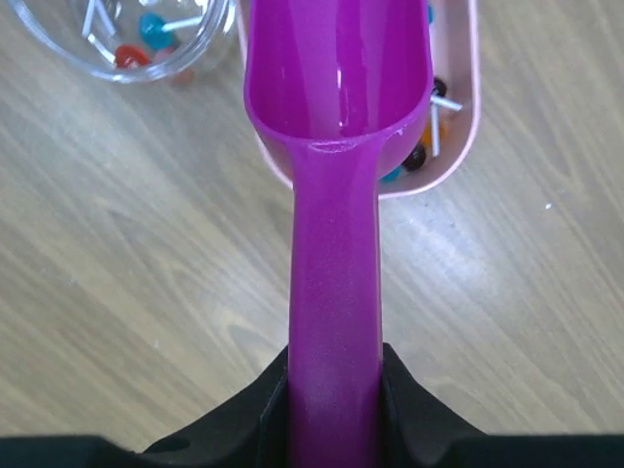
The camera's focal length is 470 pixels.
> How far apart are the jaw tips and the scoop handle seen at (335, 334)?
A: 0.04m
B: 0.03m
A
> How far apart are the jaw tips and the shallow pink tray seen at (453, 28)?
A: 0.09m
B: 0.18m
B
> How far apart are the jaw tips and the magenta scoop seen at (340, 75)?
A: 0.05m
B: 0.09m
B
